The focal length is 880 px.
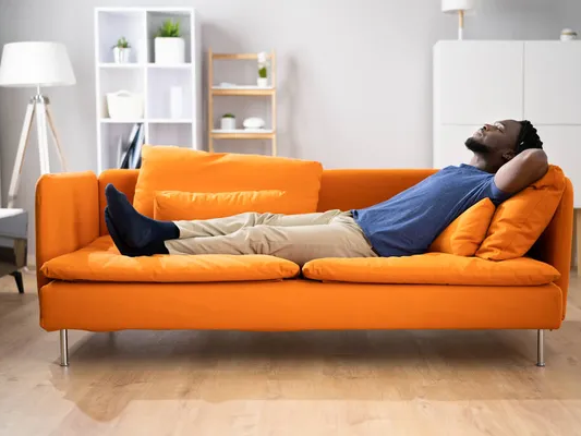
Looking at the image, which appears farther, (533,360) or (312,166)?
(312,166)

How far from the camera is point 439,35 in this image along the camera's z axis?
6054 mm

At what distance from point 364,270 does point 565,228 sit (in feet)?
2.56

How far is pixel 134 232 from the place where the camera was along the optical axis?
329cm

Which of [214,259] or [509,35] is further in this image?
[509,35]

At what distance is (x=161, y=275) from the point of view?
321cm

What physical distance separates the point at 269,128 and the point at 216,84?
479 millimetres

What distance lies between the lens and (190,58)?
19.4ft

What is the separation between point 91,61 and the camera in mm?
6118

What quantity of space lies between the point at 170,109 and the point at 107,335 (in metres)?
2.35

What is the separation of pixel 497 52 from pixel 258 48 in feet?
5.34

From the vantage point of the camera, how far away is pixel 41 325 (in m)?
3.26

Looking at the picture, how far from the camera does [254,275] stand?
127 inches

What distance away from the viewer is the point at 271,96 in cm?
606

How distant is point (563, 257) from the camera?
327 centimetres

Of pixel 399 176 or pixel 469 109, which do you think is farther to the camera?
pixel 469 109

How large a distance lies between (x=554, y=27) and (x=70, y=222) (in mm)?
3898

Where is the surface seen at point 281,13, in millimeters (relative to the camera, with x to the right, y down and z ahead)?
(-60, -1409, 6057)

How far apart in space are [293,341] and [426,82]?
2.92 metres

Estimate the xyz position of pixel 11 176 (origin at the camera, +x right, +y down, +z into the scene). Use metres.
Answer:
(-1.97, -0.30, 6.25)

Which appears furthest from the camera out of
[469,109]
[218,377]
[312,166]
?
[469,109]

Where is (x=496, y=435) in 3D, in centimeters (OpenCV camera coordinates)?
(58, 62, 247)

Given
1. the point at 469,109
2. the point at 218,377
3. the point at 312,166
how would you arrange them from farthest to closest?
1. the point at 469,109
2. the point at 312,166
3. the point at 218,377
